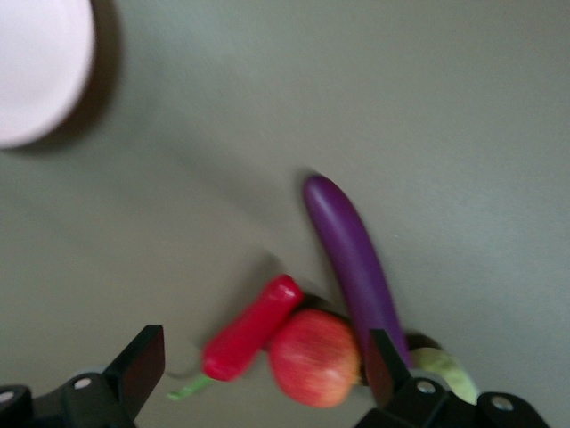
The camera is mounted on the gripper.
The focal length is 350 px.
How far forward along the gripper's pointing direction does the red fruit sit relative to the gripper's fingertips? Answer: Approximately 9.9 cm.
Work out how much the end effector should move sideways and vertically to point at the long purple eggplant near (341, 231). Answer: 5.2 cm right, then 4.3 cm up.
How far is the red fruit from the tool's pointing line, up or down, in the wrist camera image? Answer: 5.1 cm down.
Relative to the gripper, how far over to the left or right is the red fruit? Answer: 3.0 cm right.
